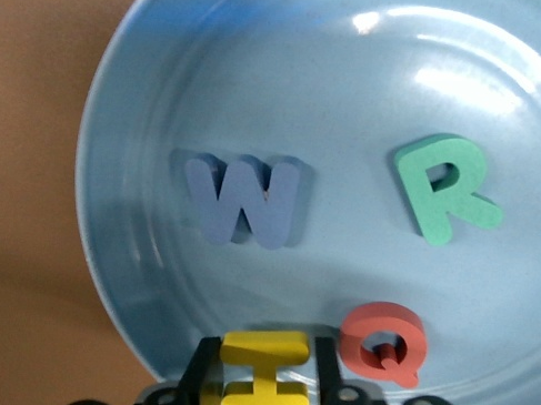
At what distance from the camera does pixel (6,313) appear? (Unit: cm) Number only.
19.1
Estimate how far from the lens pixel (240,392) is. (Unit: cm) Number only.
14.8
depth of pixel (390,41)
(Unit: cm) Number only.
12.6
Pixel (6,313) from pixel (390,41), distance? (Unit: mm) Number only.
189
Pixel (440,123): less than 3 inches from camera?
nope
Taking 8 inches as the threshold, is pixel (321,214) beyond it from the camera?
nope
